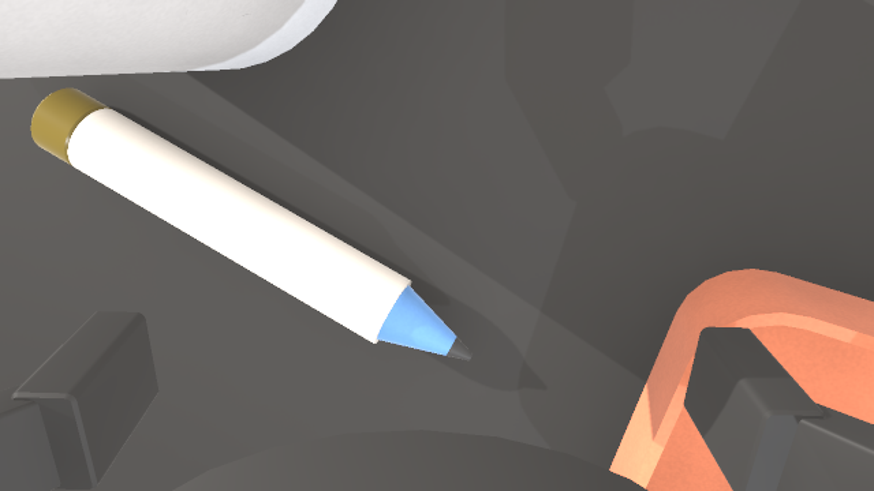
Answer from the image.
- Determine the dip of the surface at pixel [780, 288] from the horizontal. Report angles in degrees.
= 90
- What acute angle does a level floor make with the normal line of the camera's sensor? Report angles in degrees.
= 67
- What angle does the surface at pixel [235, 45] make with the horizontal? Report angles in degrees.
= 90
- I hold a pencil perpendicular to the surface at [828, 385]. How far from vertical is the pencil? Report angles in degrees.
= 0
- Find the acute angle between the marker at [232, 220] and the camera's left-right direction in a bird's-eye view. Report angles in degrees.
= 26
